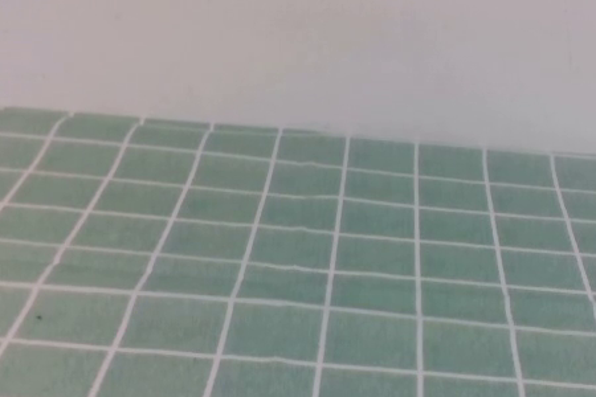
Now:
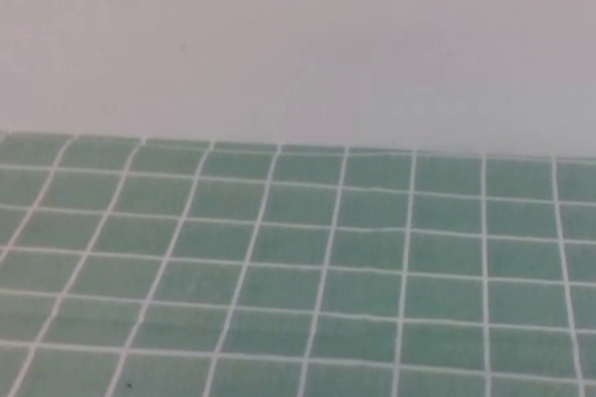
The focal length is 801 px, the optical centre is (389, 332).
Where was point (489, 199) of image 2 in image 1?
[422, 177]
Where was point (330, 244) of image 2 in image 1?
[261, 206]
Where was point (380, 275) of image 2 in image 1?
[312, 234]
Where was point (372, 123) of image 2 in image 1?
[307, 105]
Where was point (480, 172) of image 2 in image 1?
[413, 155]
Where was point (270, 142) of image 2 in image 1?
[203, 121]
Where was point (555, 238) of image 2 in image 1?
[486, 211]
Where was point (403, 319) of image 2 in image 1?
[334, 271]
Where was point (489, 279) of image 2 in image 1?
[421, 242]
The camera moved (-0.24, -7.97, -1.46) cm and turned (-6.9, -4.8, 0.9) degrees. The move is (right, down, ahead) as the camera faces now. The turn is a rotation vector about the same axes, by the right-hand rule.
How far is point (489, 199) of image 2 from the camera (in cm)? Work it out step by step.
Match in image 1: (422, 177)
Lens distortion: small
Without the rotation = (422, 177) rotated by (6.9, 4.8, -0.9) degrees = (488, 71)
Shift in y = 71 - 199 = -128 px
Pixels from centre = 71 - 332 = -261 px
Depth = (focal length × move down - pixels from centre × move ahead) / shift = (801 × (-7.97) - (-261) × (-1.46)) / (-128) = (-6383.97 - 381.06) / (-128) = -6765.03 / (-128) = 52.9 cm
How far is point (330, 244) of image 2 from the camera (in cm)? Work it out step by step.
Match in image 1: (261, 206)
Lens distortion: small
Without the rotation = (261, 206) rotated by (6.9, 4.8, -0.9) degrees = (324, 108)
Shift in y = 108 - 244 = -136 px
Pixels from centre = 108 - 332 = -224 px
Depth = (focal length × move down - pixels from centre × move ahead) / shift = (801 × (-7.97) - (-224) × (-1.46)) / (-136) = (-6383.97 - 327.04) / (-136) = -6711.01 / (-136) = 49.3 cm
